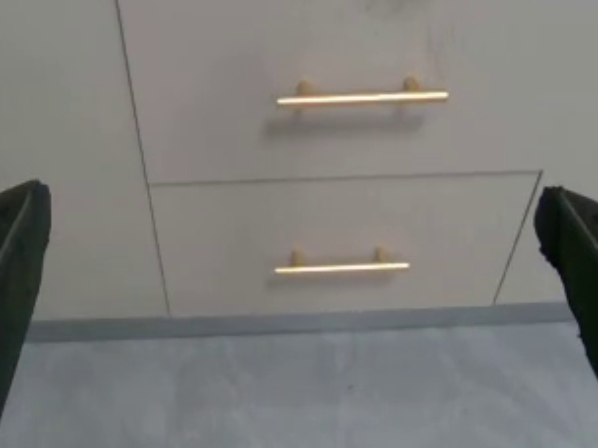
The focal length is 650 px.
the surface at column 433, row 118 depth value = 65.3 cm
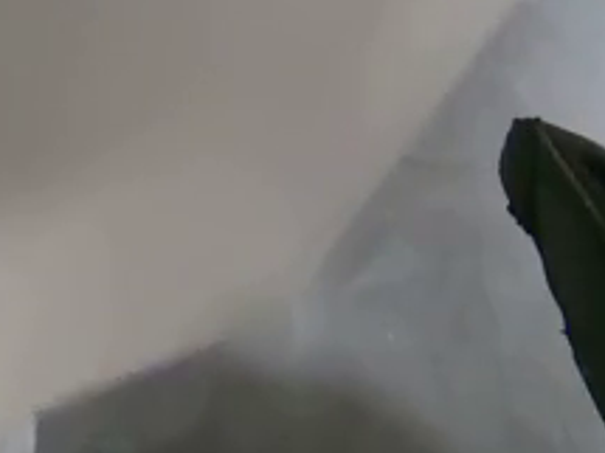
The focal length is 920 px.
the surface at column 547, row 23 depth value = 67.7 cm
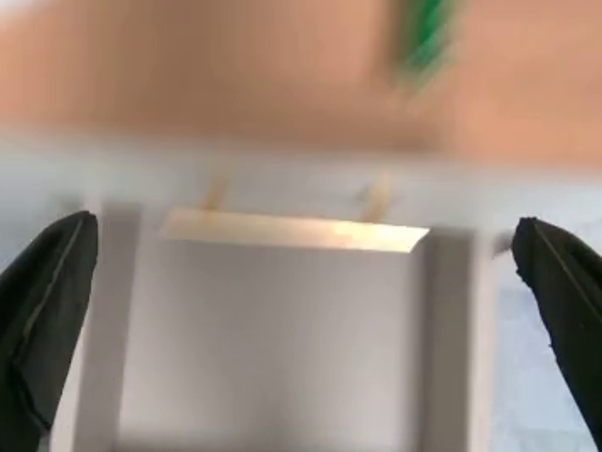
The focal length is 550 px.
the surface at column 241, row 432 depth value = 55.8 cm
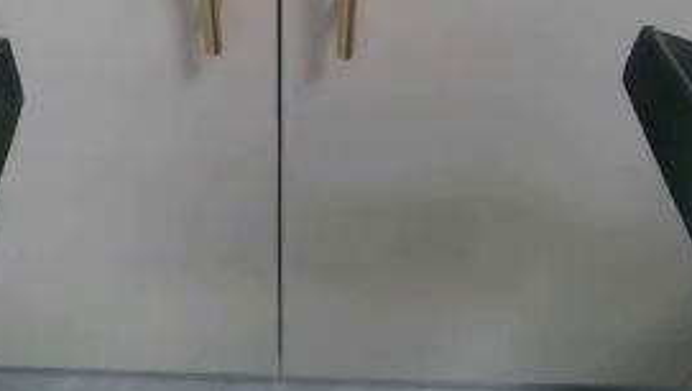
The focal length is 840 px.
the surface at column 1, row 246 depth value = 64.1 cm
